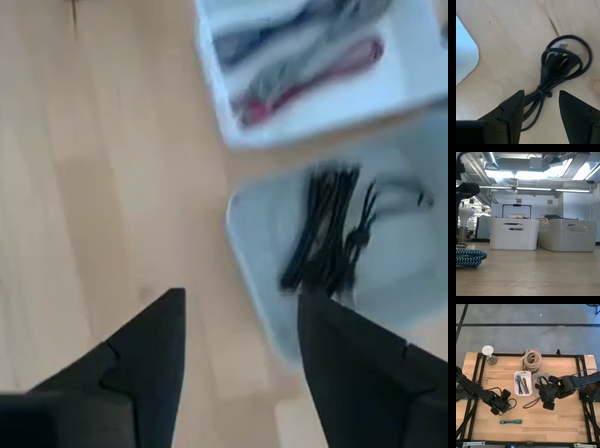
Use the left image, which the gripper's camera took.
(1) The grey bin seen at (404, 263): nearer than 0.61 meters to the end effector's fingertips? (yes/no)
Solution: yes
